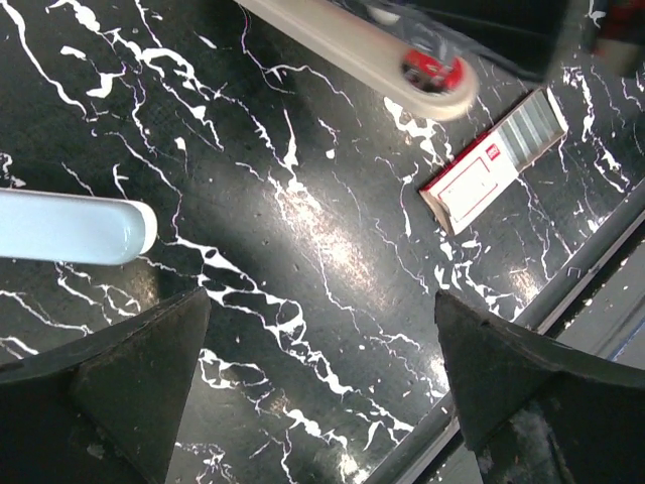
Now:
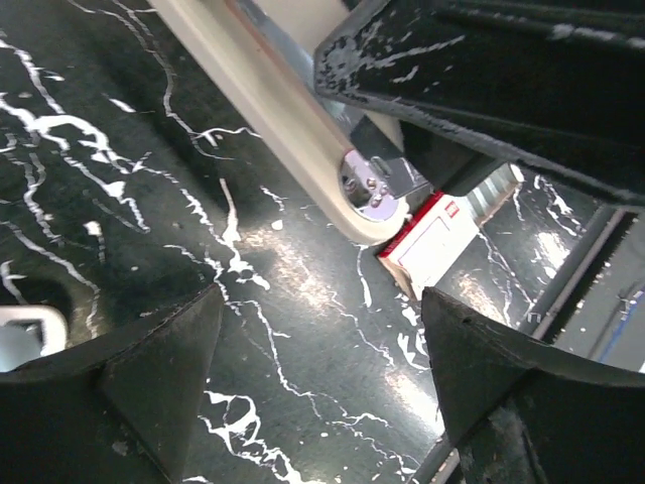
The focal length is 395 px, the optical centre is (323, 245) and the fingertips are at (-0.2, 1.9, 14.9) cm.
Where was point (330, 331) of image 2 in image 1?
[372, 254]
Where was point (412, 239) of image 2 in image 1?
[453, 176]
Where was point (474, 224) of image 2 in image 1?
[514, 169]
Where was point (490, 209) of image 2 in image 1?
[532, 156]
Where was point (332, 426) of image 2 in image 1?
[369, 340]
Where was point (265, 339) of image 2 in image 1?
[315, 254]
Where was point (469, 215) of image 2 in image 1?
[510, 159]
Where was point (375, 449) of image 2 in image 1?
[407, 368]
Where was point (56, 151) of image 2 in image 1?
[156, 78]
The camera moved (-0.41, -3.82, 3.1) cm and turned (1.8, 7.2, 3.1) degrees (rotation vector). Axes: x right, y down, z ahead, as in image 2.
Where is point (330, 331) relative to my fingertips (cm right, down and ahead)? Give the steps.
Match in image 1: (372, 254)
Lens distortion: small
With the camera's turn undone = (372, 254) rotated by (-1.8, -7.2, -3.1) degrees = (323, 265)
Shift in y = 265 − 331 = -66 px
Pixels from centre = 265 − 245 = 20 px
Depth = (focal length × move down − pixels from centre × move ahead) / shift = (395 × (-3.82) − 20 × 3.1) / (-66) = (-1508.9 − 62) / (-66) = -1570.9 / (-66) = 23.8 cm
Right of the camera = (x − centre x) × depth / focal length = (330 − 323) × 23.8 / 395 = 0.4 cm
Down from the camera = (y − centre y) × depth / focal length = (331 − 245) × 23.8 / 395 = 5.2 cm
Offset = (right, down, depth) − fingertips = (0.4, 5.2, 23.8) − (-0.2, 1.9, 14.9) = (0.6, 3.3, 8.9) cm
Would the fingertips close on that exact spot? no
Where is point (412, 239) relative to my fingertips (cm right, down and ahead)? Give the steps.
Match in image 1: (453, 176)
Lens distortion: small
With the camera's turn undone = (453, 176) rotated by (-1.8, -7.2, -3.1) degrees = (396, 185)
Shift in y = 185 − 239 = -54 px
Pixels from centre = 185 − 245 = -60 px
Depth = (focal length × move down − pixels from centre × move ahead) / shift = (395 × (-3.82) − (-60) × 3.1) / (-54) = (-1508.9 − (-186)) / (-54) = -1322.9 / (-54) = 24.5 cm
Right of the camera = (x − centre x) × depth / focal length = (412 − 323) × 24.5 / 395 = 5.5 cm
Down from the camera = (y − centre y) × depth / focal length = (239 − 245) × 24.5 / 395 = -0.4 cm
Offset = (right, down, depth) − fingertips = (5.5, -0.4, 24.5) − (-0.2, 1.9, 14.9) = (5.7, -2.3, 9.6) cm
Would the fingertips close on that exact spot? no
